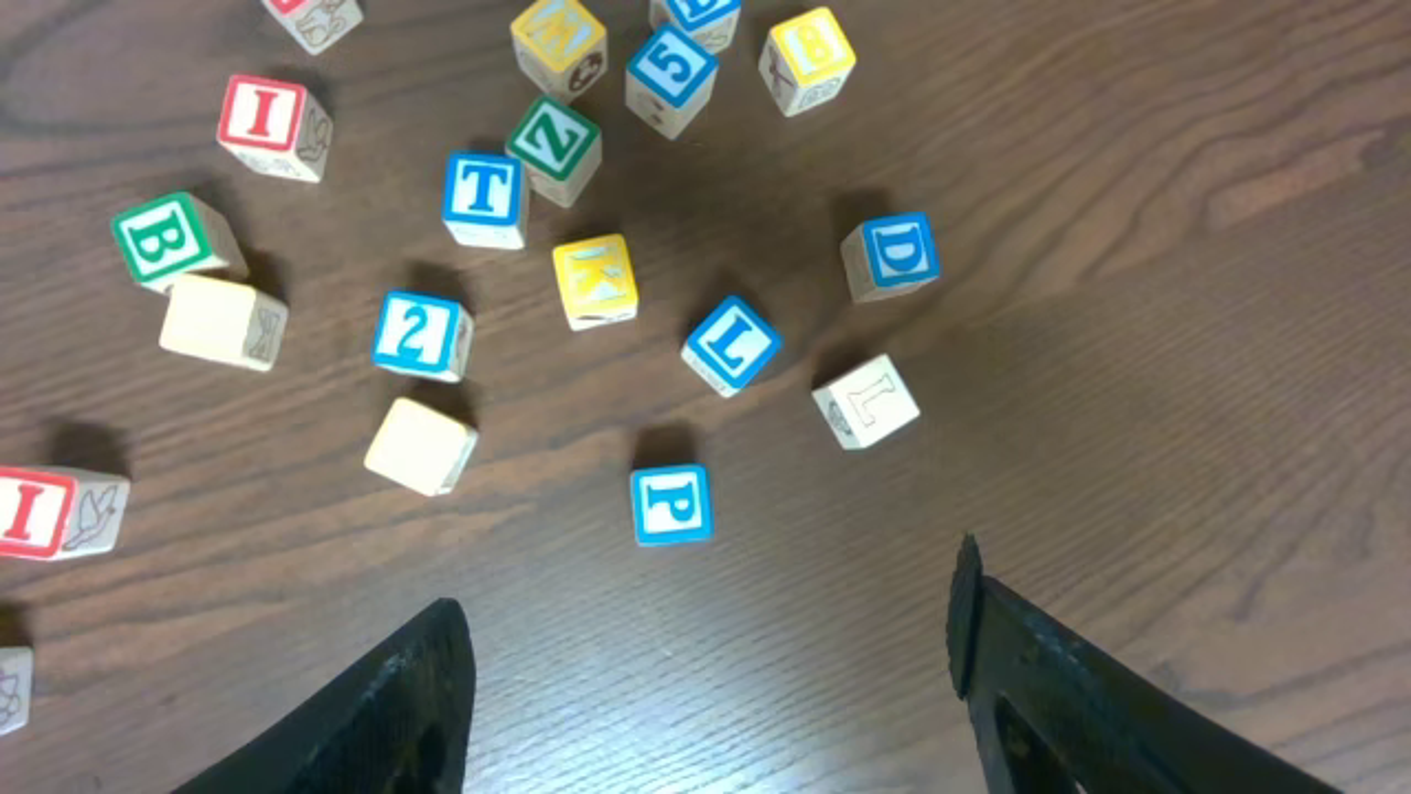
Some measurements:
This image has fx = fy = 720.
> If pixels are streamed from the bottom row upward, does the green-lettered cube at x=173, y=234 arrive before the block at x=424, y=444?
No.
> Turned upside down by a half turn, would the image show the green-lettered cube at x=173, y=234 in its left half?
No.
